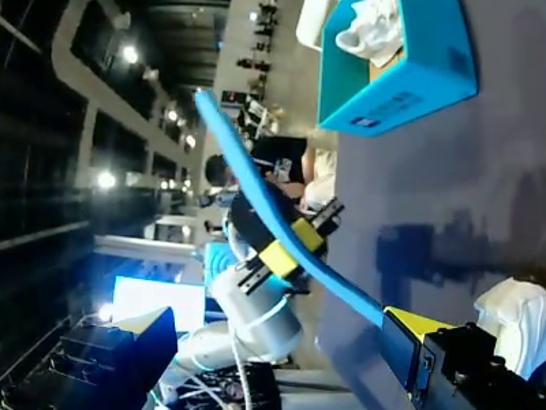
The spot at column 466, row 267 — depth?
34.3 cm

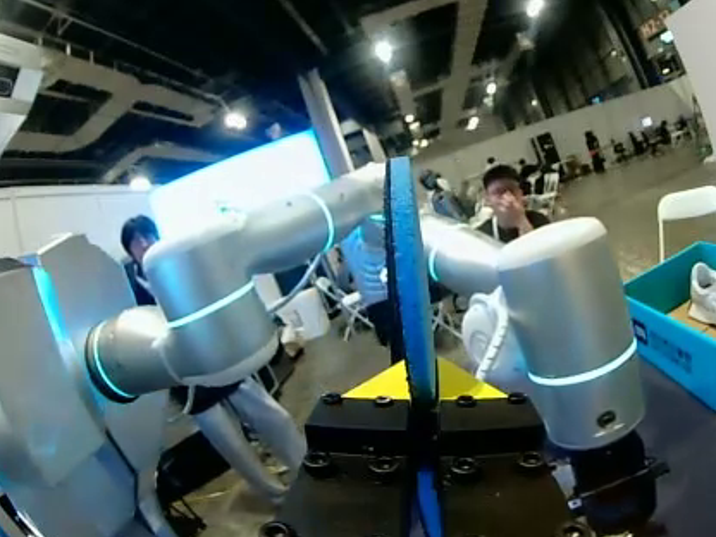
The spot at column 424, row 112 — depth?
652.2 cm

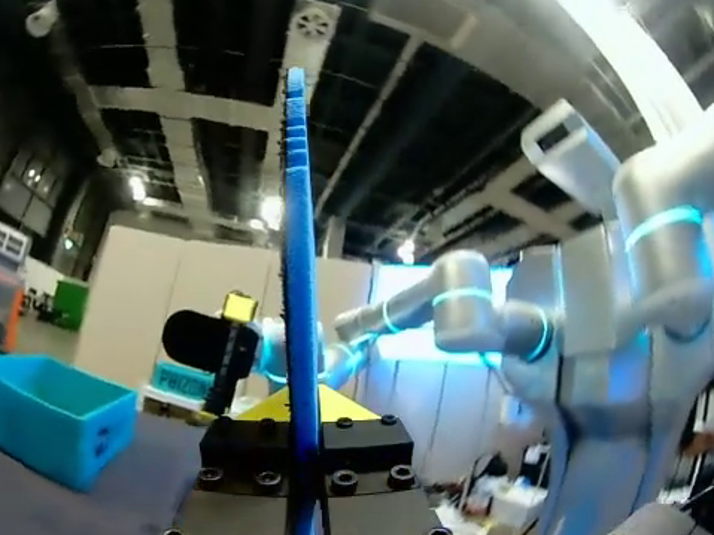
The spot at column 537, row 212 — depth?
590.2 cm

